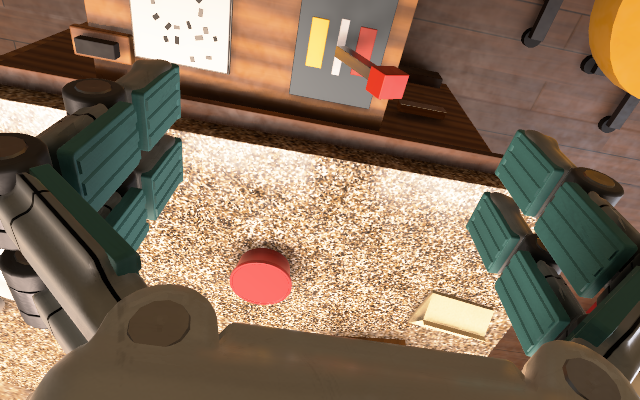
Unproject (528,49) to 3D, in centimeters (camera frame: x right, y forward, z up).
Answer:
(83.1, 152.6, 60.0)

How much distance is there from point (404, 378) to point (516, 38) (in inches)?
69.55

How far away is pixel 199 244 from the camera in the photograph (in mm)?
902

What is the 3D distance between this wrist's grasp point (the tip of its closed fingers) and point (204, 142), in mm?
645

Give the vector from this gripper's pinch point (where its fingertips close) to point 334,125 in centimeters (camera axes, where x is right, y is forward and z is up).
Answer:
(2.2, 63.0, 13.4)

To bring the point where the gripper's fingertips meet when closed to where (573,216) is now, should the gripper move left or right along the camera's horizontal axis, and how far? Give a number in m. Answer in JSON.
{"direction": "right", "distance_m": 0.062}

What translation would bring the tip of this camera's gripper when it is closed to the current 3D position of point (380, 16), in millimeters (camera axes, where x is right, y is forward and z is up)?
(102, 547, 316)

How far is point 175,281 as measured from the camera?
98.1cm

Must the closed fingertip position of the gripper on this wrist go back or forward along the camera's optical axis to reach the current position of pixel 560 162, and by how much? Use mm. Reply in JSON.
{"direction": "back", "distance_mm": 29}

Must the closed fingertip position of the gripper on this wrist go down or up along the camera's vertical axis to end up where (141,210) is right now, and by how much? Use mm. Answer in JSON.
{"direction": "down", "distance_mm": 21}

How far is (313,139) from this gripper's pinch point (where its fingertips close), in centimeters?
65.2

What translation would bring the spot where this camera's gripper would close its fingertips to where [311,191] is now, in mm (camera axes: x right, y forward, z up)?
(-26, 653, 0)

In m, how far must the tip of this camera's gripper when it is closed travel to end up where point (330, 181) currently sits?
0.637

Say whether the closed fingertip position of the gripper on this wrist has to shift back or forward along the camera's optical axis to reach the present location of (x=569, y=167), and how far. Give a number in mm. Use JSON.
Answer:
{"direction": "back", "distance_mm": 30}

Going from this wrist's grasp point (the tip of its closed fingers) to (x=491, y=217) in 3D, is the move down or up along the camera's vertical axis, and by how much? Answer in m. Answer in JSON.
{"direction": "down", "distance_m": 0.024}

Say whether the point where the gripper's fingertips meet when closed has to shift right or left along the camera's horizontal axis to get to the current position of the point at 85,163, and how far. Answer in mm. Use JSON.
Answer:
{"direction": "left", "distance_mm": 59}

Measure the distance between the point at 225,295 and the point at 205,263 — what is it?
4.77 inches

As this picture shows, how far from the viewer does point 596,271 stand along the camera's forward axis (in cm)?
9.5

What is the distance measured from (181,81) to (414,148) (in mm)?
499

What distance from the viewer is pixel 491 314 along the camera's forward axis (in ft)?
3.234
